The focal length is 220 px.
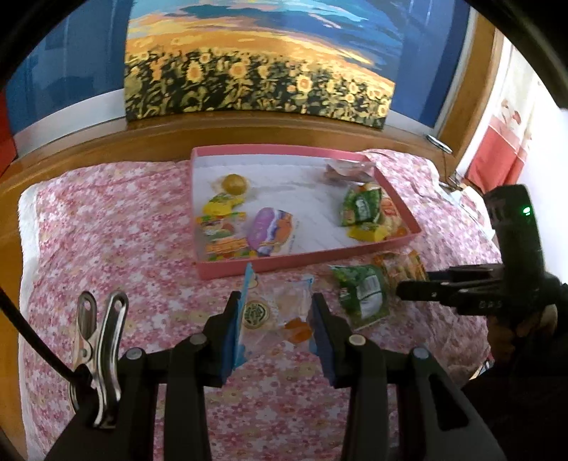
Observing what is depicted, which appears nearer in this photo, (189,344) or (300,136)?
(189,344)

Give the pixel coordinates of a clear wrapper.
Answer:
(275,309)

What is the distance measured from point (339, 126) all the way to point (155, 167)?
12.17 inches

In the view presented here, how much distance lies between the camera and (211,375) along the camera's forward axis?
0.212ft

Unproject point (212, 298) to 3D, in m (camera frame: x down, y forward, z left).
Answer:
(0.047, 0.174, 0.052)

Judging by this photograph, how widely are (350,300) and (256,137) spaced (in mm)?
247

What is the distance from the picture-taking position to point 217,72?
0.757 feet

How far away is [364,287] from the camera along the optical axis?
180 mm

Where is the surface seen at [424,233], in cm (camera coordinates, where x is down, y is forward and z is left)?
(-1.3, 29.2, -24.4)

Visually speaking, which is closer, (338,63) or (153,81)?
(153,81)

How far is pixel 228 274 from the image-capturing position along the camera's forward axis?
185 mm

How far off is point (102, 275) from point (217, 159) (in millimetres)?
202

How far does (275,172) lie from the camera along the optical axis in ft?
0.964

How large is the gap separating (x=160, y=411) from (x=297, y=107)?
1.380ft

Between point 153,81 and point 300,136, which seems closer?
point 153,81

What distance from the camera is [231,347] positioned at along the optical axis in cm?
8.5

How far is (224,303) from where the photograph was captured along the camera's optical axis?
0.571 feet

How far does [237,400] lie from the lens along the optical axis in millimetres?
122
